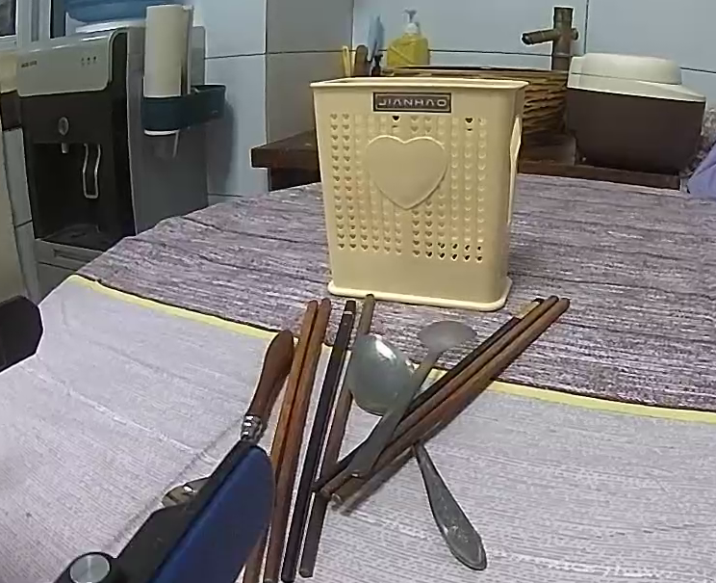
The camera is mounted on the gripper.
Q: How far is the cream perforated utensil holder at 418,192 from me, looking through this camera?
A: ~39.2 centimetres.
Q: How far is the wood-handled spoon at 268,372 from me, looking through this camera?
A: ~33.1 centimetres.
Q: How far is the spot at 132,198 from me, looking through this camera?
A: ~107.6 centimetres.
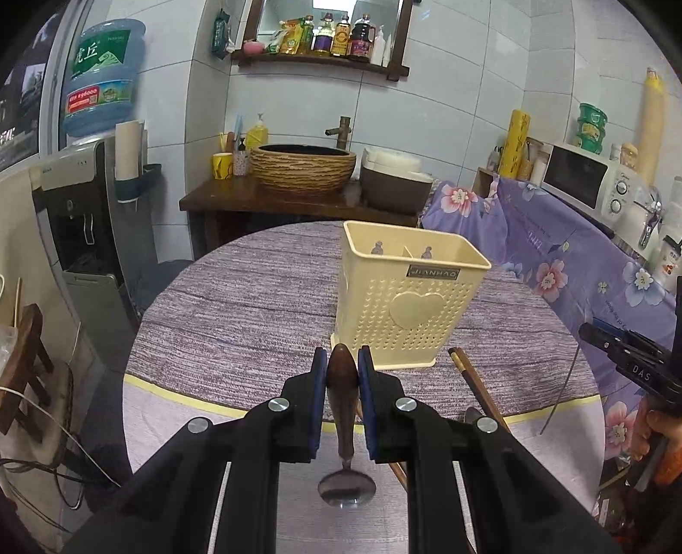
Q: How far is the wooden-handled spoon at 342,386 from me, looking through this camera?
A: ~11.0 centimetres.
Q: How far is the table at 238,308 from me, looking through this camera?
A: ~35.7 centimetres.
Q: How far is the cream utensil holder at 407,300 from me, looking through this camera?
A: ~24.1 centimetres.
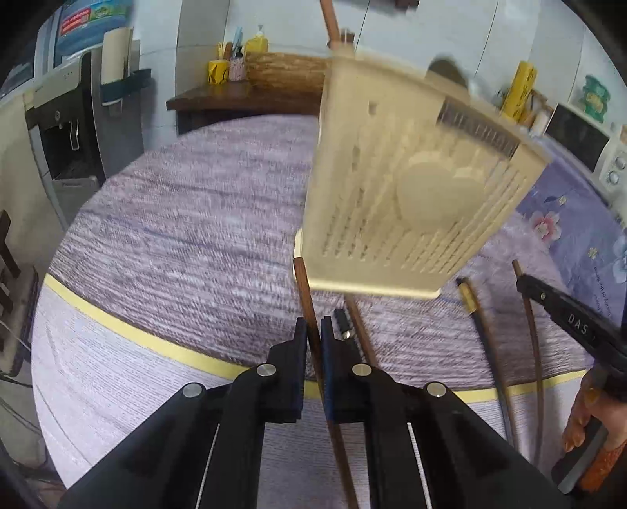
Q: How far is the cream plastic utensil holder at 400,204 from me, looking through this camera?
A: ~11.9 centimetres.
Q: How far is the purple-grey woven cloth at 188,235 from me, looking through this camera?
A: ~19.1 centimetres.
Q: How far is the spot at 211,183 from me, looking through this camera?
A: ~24.4 centimetres.
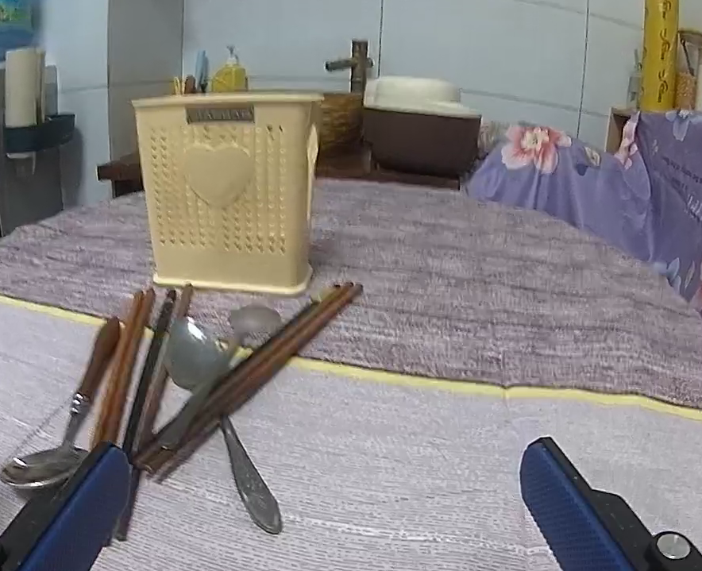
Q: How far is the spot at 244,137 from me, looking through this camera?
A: ~33.9 centimetres.
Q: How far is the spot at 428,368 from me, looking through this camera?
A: ~30.1 centimetres.
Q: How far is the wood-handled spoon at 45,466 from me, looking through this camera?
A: ~17.8 centimetres.
